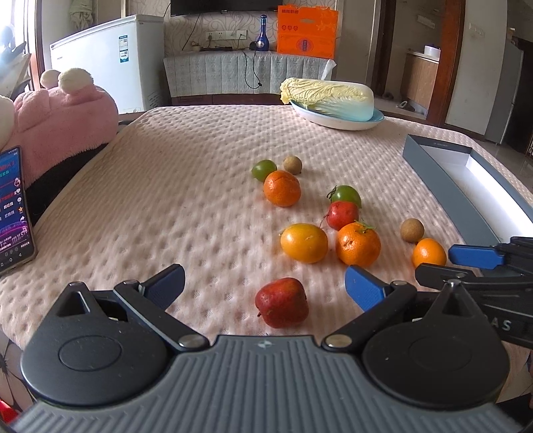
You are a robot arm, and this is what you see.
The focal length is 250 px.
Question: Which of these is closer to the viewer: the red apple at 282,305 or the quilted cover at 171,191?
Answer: The red apple sits closer.

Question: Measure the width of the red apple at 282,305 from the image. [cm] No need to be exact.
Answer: 3 centimeters or so.

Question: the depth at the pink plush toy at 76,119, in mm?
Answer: It's roughly 263 millimeters from the lens.

